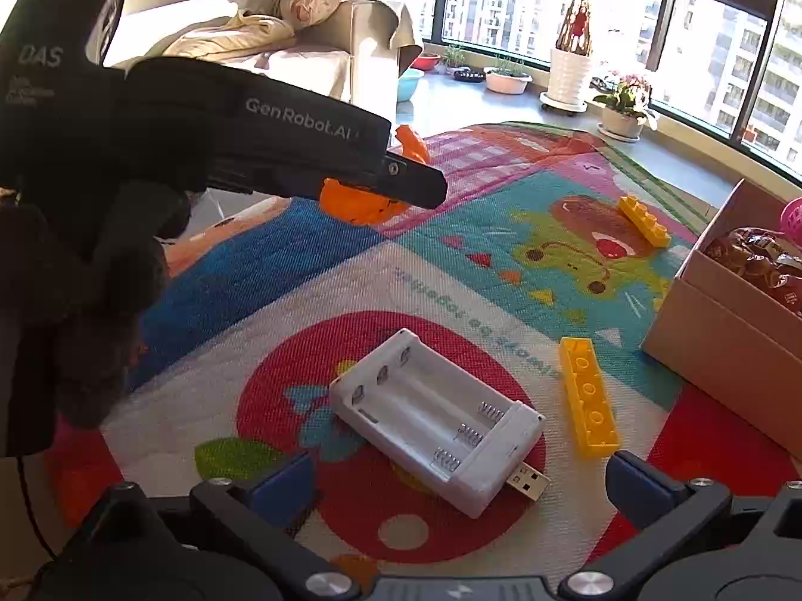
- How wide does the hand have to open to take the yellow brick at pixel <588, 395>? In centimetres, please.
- 1.9 cm
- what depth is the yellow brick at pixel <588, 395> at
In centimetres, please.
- 19.8 cm
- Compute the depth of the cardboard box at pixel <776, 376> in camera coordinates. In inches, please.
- 7.3 in
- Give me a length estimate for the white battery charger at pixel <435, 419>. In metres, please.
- 0.092 m
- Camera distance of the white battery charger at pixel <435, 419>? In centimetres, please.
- 18.2 cm
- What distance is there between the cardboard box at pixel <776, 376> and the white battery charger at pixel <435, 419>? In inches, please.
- 6.7 in
